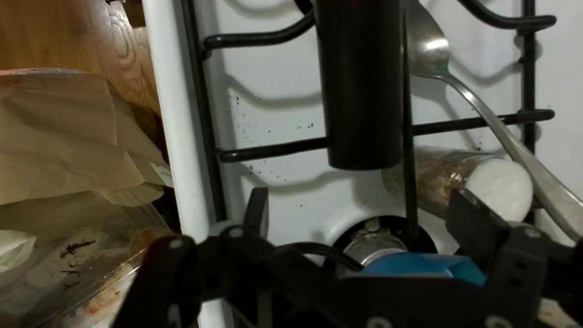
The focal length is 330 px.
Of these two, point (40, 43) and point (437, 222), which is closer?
point (437, 222)

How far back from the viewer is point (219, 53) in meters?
0.213

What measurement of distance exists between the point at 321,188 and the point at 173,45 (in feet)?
0.437

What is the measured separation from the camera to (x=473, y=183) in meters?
0.165

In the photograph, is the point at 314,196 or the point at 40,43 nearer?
the point at 314,196

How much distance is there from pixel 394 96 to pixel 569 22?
7.51 inches

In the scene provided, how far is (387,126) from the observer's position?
0.512ft

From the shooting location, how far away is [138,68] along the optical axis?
40.29 inches

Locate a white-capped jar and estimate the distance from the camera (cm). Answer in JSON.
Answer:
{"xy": [455, 180], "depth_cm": 17.4}

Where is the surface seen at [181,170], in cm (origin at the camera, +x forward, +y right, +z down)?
(19.8, -6.7, 0.3)

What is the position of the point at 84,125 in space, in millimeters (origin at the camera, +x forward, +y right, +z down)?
(371, -233, -44)

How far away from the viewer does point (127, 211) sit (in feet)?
1.215

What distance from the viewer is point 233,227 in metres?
0.116

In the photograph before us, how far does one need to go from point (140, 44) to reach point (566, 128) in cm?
107.0

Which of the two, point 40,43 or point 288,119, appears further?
point 40,43

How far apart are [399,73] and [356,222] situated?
0.421ft

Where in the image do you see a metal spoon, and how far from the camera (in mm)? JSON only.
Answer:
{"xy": [489, 118], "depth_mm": 208}

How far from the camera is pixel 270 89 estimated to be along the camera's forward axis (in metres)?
0.224

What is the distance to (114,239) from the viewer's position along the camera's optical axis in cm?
38.2
